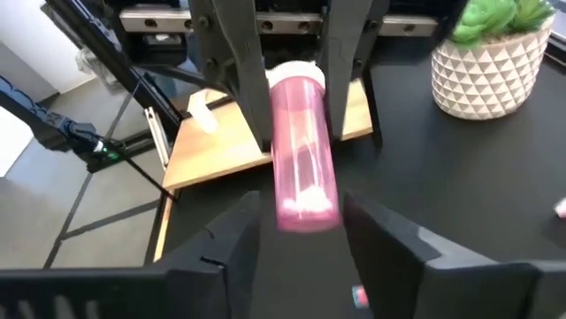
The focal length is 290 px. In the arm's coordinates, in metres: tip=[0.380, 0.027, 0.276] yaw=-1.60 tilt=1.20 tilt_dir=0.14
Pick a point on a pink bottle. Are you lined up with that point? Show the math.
Pink bottle: pixel (303, 169)
Where the gripper would land if lowered vertically: (309, 207)
Gap right in the picture ≈ 0.003 m
Gap up in the picture ≈ 0.005 m
Picture right, in the arm's axes = (cos(yaw), sin(yaw)) = (cos(-1.60), sin(-1.60)) = (-0.029, -1.000)
Picture up, in the arm's axes = (-sin(yaw), cos(yaw)) = (1.000, -0.029)
Move = gap right × picture right + gap up × picture up = 0.003 × (-0.029, -1.000) + 0.005 × (1.000, -0.029) = (0.005, -0.003) m
Goal = tip + move = (0.380, 0.027) + (0.005, -0.003) = (0.385, 0.024) m
Distance to move = √(0.005² + (-0.003)²) = 0.006 m
Lined up (within 0.02 m)? 0.006 < 0.02, so yes
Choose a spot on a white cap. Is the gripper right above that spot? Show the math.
White cap: pixel (292, 69)
Where the gripper would land if lowered vertically: (309, 207)
Gap right in the picture ≈ 0.007 m (measured parallel to the ground, though from here the point appears left of the landing spot)
Gap up in the picture ≈ 0.044 m
Picture right, in the arm's axes = (cos(yaw), sin(yaw)) = (cos(-1.60), sin(-1.60)) = (-0.029, -1.000)
Picture up, in the arm's axes = (-sin(yaw), cos(yaw)) = (1.000, -0.029)
Move = gap right × picture right + gap up × picture up = 0.007 × (-0.029, -1.000) + 0.044 × (1.000, -0.029) = (0.044, -0.008) m
Goal = tip + move = (0.380, 0.027) + (0.044, -0.008) = (0.424, 0.019) m
Distance to move = √(0.044² + (-0.008)²) = 0.045 m
Lined up (within 0.02 m)? 0.045 ≥ 0.02, so no
